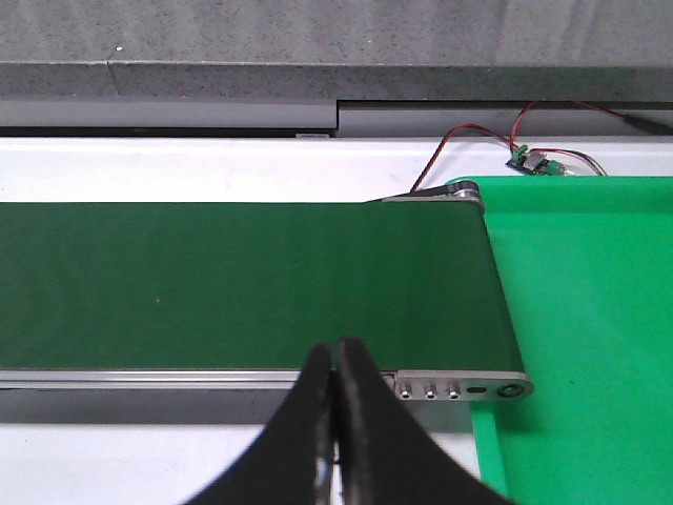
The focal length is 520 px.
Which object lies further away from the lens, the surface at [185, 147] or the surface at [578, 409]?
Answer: surface at [185, 147]
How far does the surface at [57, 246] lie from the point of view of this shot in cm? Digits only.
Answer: 37.8
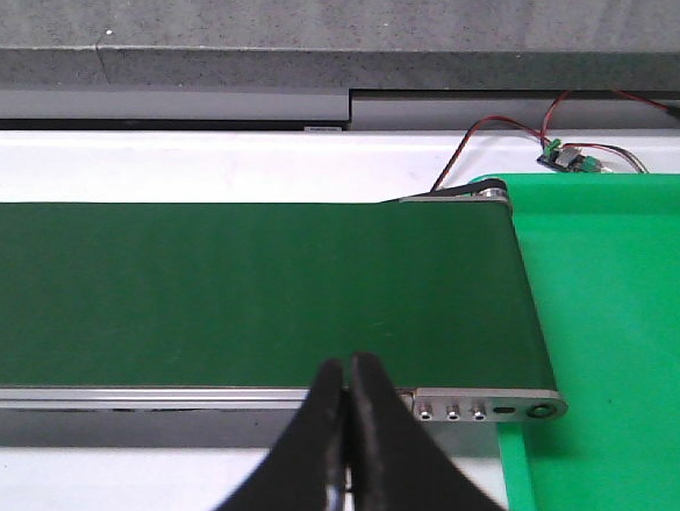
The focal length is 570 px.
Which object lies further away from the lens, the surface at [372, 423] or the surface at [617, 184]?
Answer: surface at [617, 184]
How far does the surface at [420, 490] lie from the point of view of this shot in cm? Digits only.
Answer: 6.9
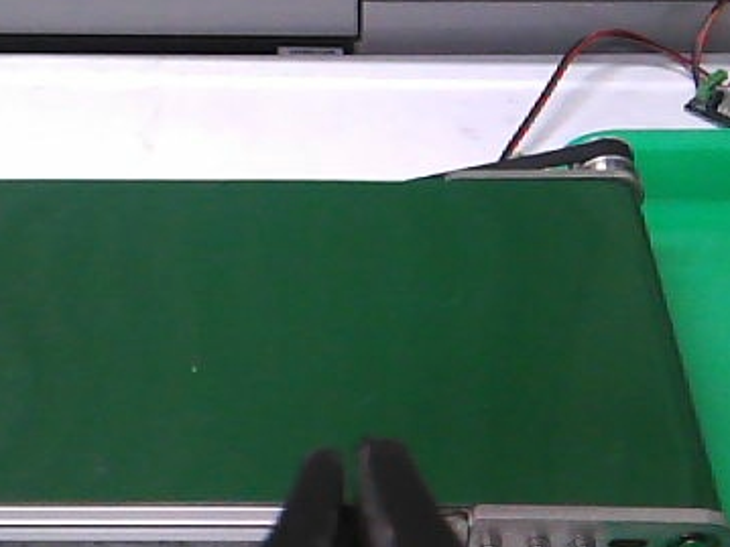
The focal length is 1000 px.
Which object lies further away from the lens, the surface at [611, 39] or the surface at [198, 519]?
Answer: surface at [611, 39]
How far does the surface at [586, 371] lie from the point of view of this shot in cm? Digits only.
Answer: 34.2
